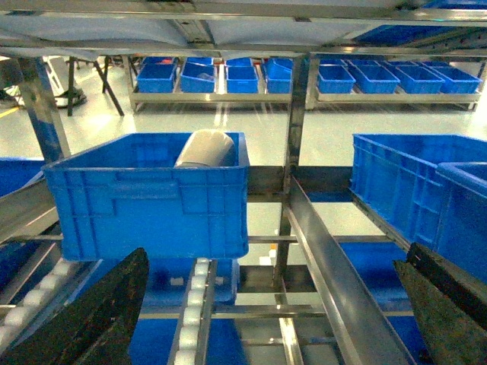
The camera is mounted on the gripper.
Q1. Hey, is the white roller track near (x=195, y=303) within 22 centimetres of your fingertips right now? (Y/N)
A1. N.

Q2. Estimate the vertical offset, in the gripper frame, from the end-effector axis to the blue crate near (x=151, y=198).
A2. Down: 7.1 inches.

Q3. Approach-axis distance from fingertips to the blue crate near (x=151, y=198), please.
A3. 12.9 inches.

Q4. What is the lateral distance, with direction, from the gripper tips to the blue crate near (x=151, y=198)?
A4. Left: 6.2 inches.

